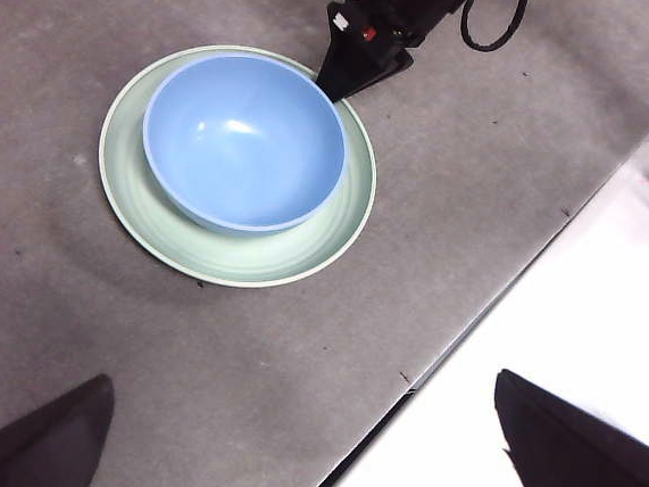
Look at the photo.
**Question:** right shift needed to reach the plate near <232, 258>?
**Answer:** no

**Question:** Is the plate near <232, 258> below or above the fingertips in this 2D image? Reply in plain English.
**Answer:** In the 2D image, the plate near <232, 258> is above the fingertips.

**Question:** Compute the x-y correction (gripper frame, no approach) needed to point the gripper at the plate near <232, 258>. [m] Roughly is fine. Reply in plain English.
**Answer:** In the gripper's own frame, pointing the fingers straight at the plate near <232, 258> calls for a shift of 0.05 meters left and 0.06 meters down.

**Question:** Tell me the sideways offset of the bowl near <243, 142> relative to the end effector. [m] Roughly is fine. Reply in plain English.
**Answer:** With respect to the gripper tips, the lateral displacement of the bowl near <243, 142> is 0.05 meters left.

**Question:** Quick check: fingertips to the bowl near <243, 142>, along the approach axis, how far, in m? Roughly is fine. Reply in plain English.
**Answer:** Projected onto the approach axis, the distance from the fingertips to the bowl near <243, 142> comes to 0.31 meters.

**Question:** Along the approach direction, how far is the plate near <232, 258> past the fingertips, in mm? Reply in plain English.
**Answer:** The forward distance from the fingertips along the gripper's pointing direction to the plate near <232, 258> is 240 millimeters.

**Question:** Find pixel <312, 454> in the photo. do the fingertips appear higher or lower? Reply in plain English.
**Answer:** The fingertips are higher in the photo.

